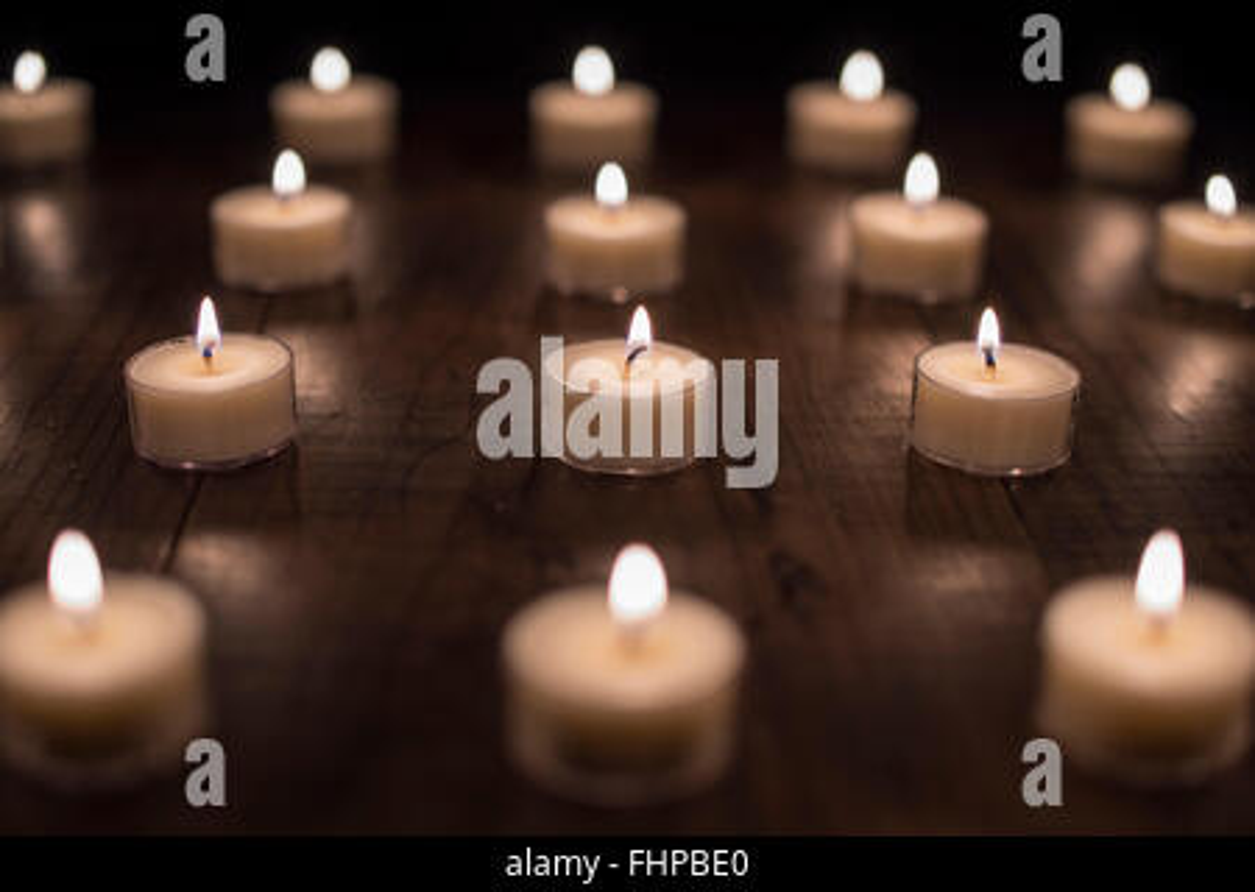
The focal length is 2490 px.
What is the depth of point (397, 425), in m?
0.52
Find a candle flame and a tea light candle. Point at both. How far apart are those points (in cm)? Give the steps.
Candle flame: pixel (637, 586), depth ~ 40.1 cm
Tea light candle: pixel (623, 687), depth ~ 39.3 cm
Gap in the image plane ~ 1.6 cm
Depth gap = 40.1 - 39.3 = 0.8 cm
Distance = sqrt(gap in the image plane**2 + depth gap**2) = sqrt(1.6**2 + 0.8**2) = 1.8 cm
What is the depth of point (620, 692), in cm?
39.1
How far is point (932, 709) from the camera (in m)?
0.42
